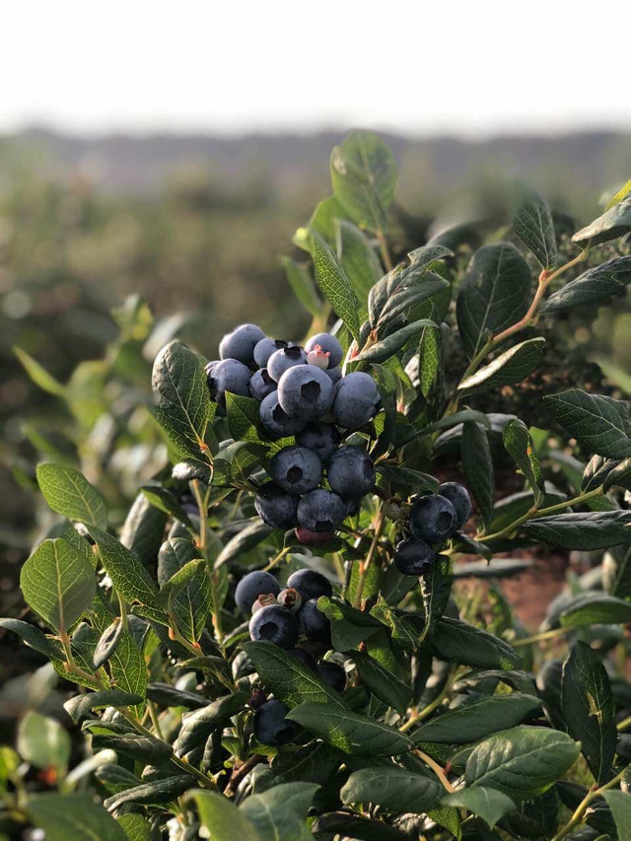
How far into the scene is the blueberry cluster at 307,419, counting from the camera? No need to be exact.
The depth is 0.39 metres.
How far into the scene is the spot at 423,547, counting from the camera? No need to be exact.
The depth is 0.41 metres.
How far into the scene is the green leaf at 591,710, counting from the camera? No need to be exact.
The depth is 0.44 metres.
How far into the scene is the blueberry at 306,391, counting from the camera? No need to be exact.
The depth is 0.38 metres.
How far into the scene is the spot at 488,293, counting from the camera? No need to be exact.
The depth is 0.44 metres.
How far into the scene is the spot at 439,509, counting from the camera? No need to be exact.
The depth is 0.40 metres.
